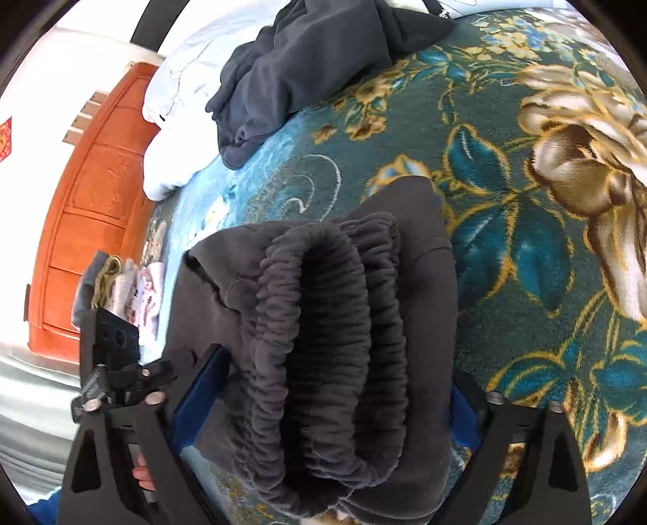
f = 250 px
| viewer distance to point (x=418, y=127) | 6 in |
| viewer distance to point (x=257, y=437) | 3 in |
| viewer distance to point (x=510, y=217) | 4 in |
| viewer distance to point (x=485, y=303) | 4 in |
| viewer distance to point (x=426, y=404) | 3 in |
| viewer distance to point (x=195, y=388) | 3 in |
